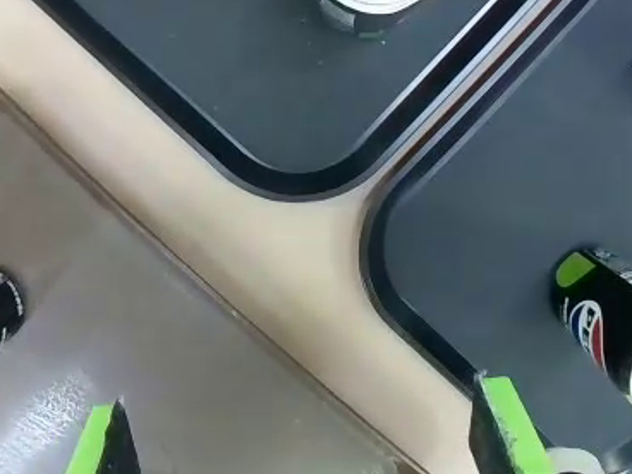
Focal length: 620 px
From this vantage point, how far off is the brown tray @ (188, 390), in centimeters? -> ~37.0 centimeters
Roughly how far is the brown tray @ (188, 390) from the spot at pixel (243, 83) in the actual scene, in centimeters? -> ~18.8 centimeters
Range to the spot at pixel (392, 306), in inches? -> ~13.8 inches
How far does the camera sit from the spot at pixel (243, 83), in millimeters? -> ~324 millimeters
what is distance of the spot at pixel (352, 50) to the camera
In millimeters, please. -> ~319 millimeters
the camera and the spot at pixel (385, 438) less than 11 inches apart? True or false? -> false
